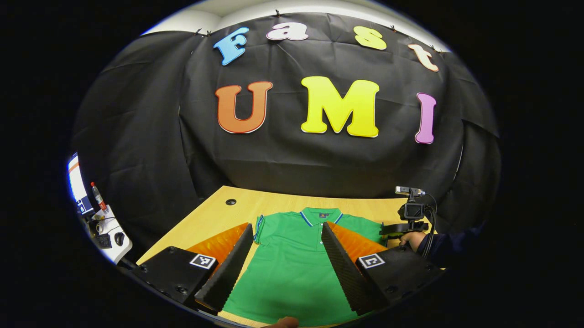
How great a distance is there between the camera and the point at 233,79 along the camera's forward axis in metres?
0.584

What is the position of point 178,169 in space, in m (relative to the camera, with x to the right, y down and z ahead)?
(-0.646, 0.015, 0.653)

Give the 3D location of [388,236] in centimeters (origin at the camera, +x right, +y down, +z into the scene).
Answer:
(31.6, 25.4, 34.5)

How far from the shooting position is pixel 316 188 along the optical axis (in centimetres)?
68.6

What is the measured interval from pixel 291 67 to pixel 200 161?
749mm

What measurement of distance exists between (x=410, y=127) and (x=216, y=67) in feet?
3.590

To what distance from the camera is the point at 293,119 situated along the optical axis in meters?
0.604

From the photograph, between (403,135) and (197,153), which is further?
(197,153)

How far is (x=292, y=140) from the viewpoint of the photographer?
24.93 inches

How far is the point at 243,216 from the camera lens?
0.538 m

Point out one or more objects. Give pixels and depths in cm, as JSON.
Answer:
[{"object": "green polo shirt", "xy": [292, 269], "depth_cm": 31.3}, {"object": "pale wooden table", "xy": [214, 218], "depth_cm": 49.8}]

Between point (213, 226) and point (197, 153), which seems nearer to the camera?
point (213, 226)

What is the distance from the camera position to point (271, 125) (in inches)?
24.79

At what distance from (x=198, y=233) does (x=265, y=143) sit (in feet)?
1.713

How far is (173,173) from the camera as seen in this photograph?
624 millimetres

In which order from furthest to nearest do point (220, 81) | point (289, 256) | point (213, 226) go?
1. point (220, 81)
2. point (213, 226)
3. point (289, 256)

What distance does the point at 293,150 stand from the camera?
25.42 inches

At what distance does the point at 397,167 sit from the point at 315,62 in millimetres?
686
